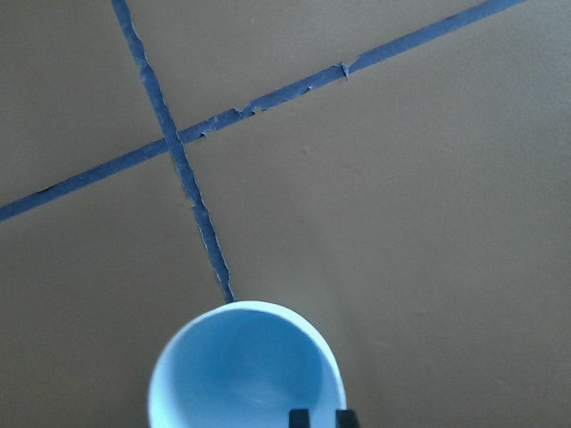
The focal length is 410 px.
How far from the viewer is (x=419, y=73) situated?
0.27 meters

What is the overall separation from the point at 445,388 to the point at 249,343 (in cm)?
12.0

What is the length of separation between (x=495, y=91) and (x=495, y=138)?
31 mm

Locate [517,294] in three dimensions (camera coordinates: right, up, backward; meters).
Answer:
(0.140, -0.050, -0.249)

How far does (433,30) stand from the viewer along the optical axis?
271 millimetres

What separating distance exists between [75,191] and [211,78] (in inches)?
4.70

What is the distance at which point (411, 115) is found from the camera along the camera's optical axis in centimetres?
26.6

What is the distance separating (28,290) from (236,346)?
0.15 meters

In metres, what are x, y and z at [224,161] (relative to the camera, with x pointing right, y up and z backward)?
(-0.041, 0.034, -0.273)

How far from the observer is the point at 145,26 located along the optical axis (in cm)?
28.7

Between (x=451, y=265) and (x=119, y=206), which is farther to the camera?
(x=119, y=206)

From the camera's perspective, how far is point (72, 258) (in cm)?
27.4

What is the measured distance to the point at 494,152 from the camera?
25.9cm

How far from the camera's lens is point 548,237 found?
251mm

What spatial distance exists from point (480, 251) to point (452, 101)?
9.7 centimetres

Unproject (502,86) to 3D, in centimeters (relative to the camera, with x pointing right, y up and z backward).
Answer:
(13.8, 8.1, -26.3)

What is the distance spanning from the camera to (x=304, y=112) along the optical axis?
0.892 feet

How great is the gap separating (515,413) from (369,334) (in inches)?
3.73

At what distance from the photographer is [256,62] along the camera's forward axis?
278mm

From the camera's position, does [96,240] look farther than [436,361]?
Yes

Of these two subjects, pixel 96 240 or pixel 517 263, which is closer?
pixel 517 263
